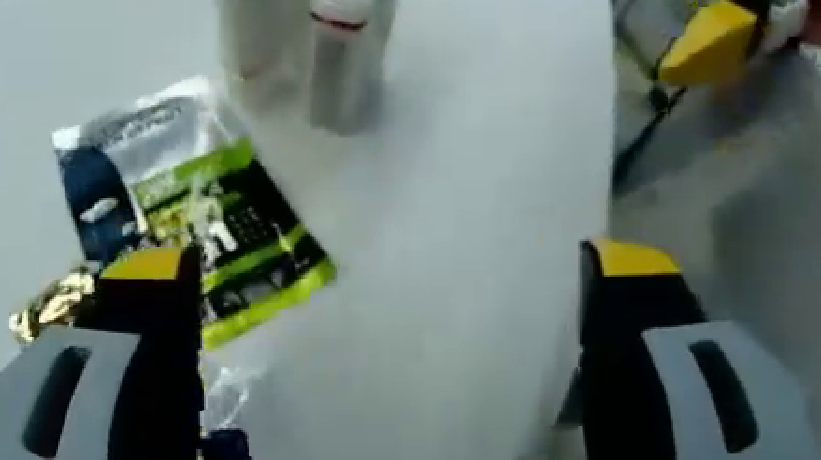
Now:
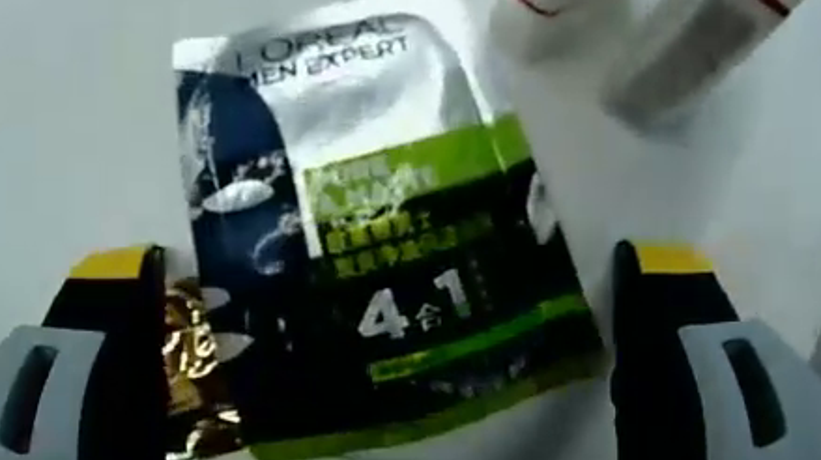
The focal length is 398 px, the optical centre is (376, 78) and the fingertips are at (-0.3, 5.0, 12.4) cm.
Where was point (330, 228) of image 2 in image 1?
[151, 216]
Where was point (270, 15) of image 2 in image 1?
[104, 110]
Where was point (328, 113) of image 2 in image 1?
[142, 156]
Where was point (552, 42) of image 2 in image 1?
[271, 95]
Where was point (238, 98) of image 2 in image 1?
[93, 157]
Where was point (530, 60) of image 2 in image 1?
[262, 110]
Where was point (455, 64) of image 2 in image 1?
[209, 117]
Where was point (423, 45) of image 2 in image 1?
[190, 111]
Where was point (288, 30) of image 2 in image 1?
[117, 116]
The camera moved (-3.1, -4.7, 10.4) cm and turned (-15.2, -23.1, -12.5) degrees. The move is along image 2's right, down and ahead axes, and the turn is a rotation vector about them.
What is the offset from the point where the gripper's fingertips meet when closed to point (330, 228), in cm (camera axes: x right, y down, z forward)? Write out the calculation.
Match in image 1: (151, 216)
Lens distortion: large, but it has little effect on this depth
Corrected for the turn = (151, 216) rotated by (15.2, 23.1, 12.5) degrees = (326, 68)
Parallax in y = 68 − 228 = -160 px
Pixels from centre = 68 − 78 = -10 px
Depth = (focal length × move down − pixels from centre × move ahead) / parallax = (398 × (-4.7) − (-10) × 10.4) / (-160) = (-1870.6 − (-104)) / (-160) = -1766.6 / (-160) = 11.0 cm
Right of the camera ≈ -1.4 cm
Down from the camera ≈ 4.4 cm
Offset = (right, down, depth) − fingertips = (-1.4, 4.4, 11.0) − (-0.3, 5.0, 12.4) = (-1.1, -0.6, -1.4) cm
Between the fingers? yes
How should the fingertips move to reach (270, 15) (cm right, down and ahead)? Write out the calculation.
Match in image 1: (104, 110)
Lens distortion: large, but it has little effect on this depth
Corrected for the turn = (104, 110) rotated by (15.2, 23.1, 12.5) degrees = (303, -30)
Parallax in y = -30 − 15 = -45 px
Pixels from centre = -30 − 78 = -108 px
Depth = (focal length × move down − pixels from centre × move ahead) / parallax = (398 × (-4.7) − (-108) × 10.4) / (-45) = (-1870.6 − (-1123.2)) / (-45) = -747.4 / (-45) = 16.6 cm
Right of the camera ≈ -4.6 cm
Down from the camera ≈ -2.7 cm
Offset = (right, down, depth) − fingertips = (-4.6, -2.7, 16.6) − (-0.3, 5.0, 12.4) = (-4.3, -7.7, 4.2) cm
Between the fingers? no
